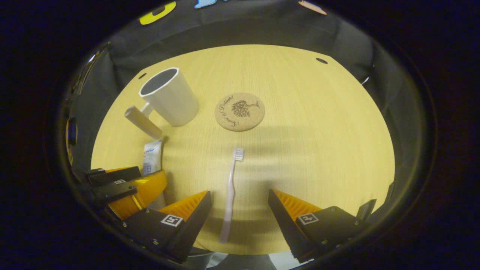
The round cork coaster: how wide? 0.086 m.
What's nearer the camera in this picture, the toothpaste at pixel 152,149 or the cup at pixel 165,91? The cup.
